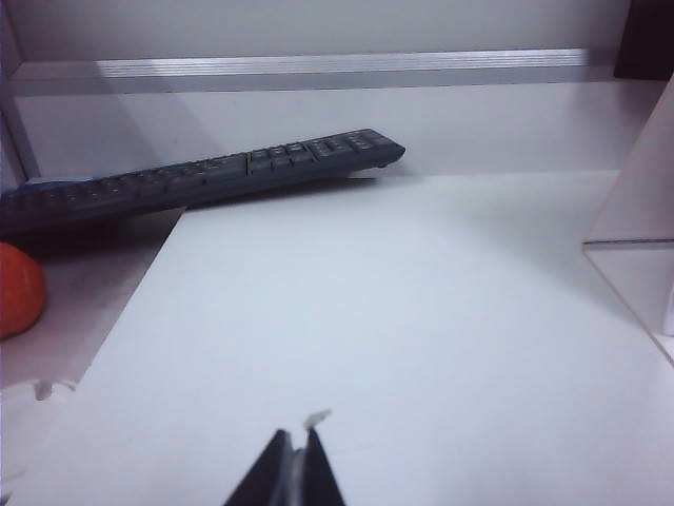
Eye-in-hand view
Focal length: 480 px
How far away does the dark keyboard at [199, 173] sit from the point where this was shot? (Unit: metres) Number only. 0.451
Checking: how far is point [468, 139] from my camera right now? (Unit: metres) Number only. 0.581
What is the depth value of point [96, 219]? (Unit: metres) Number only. 0.415
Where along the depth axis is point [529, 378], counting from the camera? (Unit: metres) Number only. 0.253
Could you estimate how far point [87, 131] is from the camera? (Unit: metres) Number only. 0.568
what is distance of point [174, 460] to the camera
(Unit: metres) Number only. 0.212
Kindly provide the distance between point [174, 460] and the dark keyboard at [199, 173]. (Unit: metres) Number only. 0.298
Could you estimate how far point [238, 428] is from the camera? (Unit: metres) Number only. 0.226
